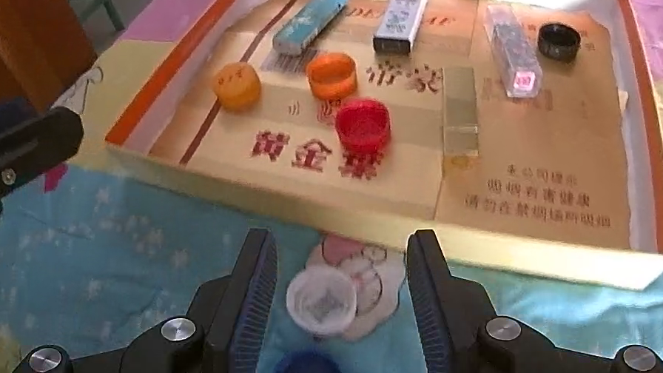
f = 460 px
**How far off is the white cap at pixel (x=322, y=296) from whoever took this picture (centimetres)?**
It's about 19.0 cm away.

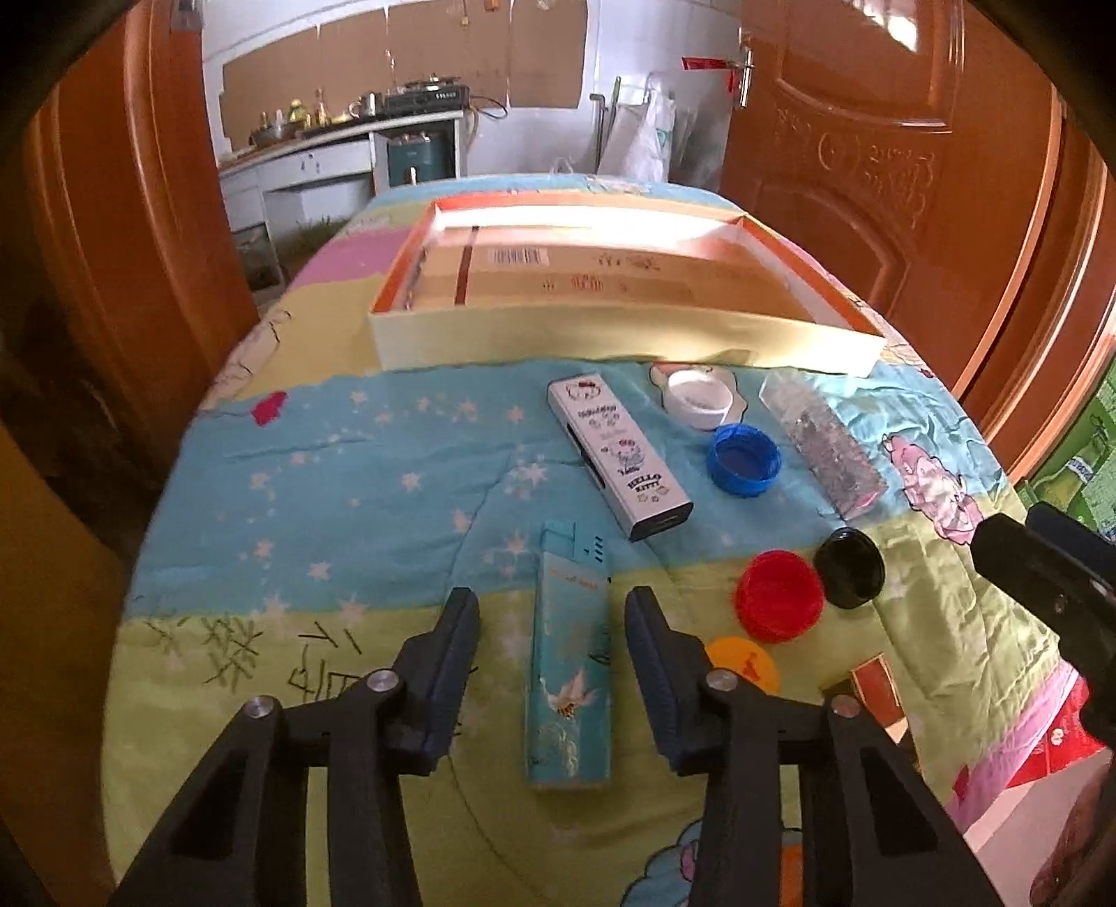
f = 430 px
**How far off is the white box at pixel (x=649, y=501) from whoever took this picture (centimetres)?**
It's about 14.4 cm away.

